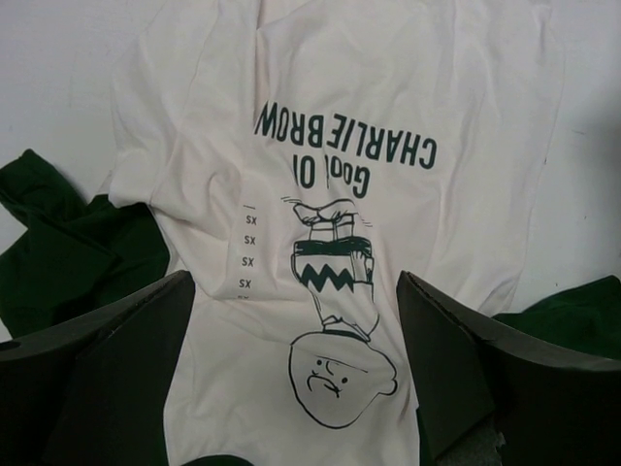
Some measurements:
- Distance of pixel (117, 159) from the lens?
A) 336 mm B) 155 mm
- A
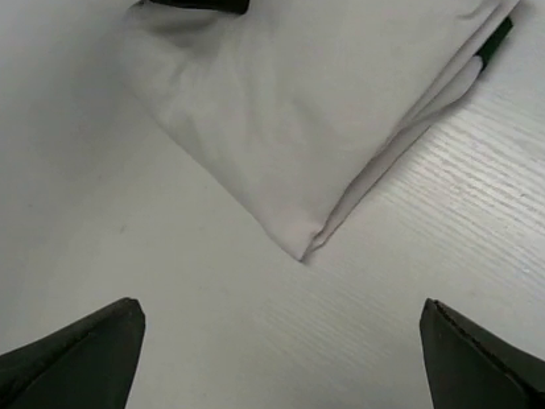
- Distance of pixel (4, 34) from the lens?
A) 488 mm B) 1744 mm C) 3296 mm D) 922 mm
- A
